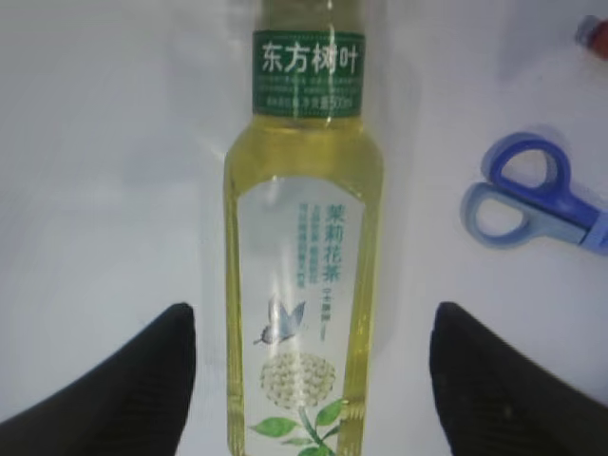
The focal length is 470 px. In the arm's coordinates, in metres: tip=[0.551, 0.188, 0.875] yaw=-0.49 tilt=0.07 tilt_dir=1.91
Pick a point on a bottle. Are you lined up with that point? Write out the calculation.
Bottle: at (302, 178)
Where the gripper would land: (318, 262)
Error right in the image ≈ -0.006 m
Error up in the image ≈ 0.030 m
Image right, in the arm's axes = (cos(yaw), sin(yaw)) = (cos(-0.49), sin(-0.49)) = (0.882, -0.471)
Image up, in the arm's axes = (-sin(yaw), cos(yaw)) = (0.471, 0.882)
Move = error right · image right + error up · image up = -0.006 · (0.882, -0.471) + 0.030 · (0.471, 0.882) = (0.009, 0.029) m
New position = tip + move = (0.551, 0.188) + (0.009, 0.029) = (0.560, 0.217) m
Length of the move = √(0.009² + 0.029²) = 0.030 m
Lined up (within 0.02 m)? 0.030 ≥ 0.02, so no
